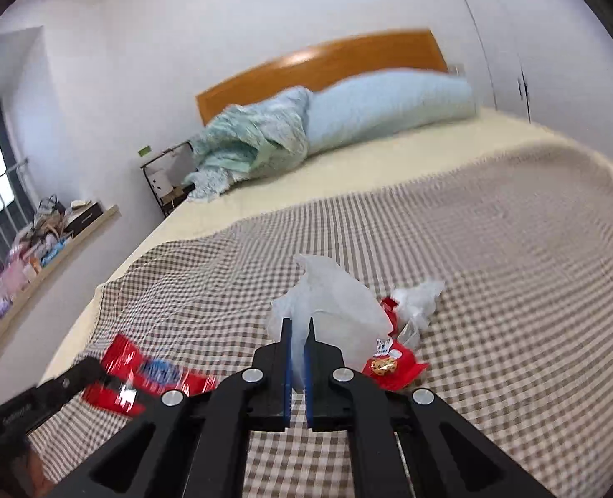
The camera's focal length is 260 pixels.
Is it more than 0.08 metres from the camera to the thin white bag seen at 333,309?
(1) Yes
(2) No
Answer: 1
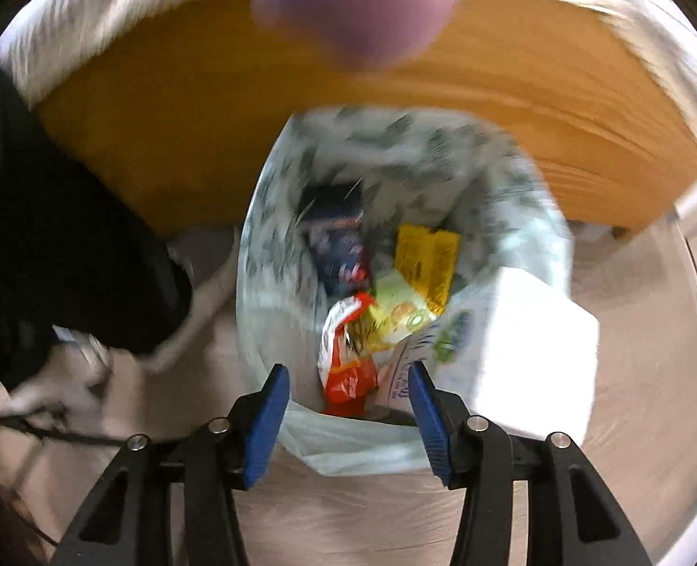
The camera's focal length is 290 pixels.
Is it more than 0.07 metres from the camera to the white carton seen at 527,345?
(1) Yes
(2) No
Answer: 1
